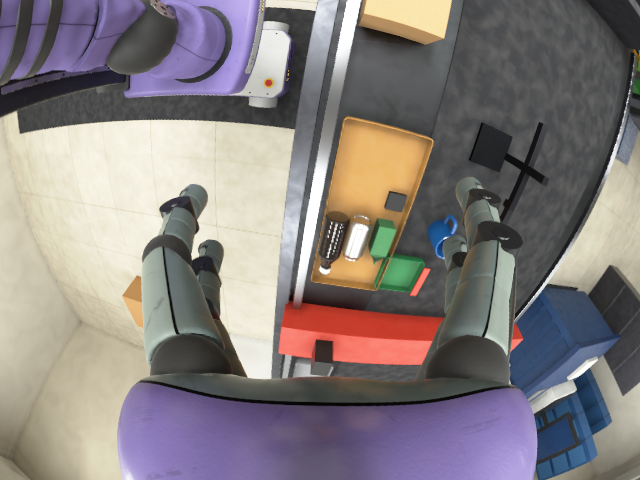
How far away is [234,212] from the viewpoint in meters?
1.681

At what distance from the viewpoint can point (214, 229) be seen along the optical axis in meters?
1.766

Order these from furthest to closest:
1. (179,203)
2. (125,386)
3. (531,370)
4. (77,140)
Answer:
(125,386) > (531,370) > (77,140) > (179,203)

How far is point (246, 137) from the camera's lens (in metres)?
1.387

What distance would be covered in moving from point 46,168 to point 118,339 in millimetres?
2844

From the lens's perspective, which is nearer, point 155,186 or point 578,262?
point 155,186

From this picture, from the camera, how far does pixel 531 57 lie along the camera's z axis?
38.4 cm

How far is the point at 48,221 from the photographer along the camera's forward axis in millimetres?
1787

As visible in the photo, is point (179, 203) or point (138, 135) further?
point (138, 135)

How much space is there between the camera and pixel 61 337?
242.9 cm

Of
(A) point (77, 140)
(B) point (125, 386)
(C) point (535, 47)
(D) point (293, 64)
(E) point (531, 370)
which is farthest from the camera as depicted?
(B) point (125, 386)

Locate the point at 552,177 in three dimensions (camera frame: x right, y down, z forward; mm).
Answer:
(746, -200, 567)

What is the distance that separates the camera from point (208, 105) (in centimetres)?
126.2

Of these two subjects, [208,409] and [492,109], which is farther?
[492,109]

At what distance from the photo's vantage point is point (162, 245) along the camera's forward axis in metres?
0.075

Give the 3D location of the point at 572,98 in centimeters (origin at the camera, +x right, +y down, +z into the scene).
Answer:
(75.7, -42.4, 41.2)

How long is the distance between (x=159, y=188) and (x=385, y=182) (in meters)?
1.647

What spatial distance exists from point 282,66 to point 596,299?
435.2 centimetres

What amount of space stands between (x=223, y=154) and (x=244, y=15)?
121.9cm

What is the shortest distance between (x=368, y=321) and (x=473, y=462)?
89.9cm

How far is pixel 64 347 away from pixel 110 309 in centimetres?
163.6

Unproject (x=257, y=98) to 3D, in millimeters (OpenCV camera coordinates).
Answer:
(-313, -710, 1128)

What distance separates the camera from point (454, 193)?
2.082 ft
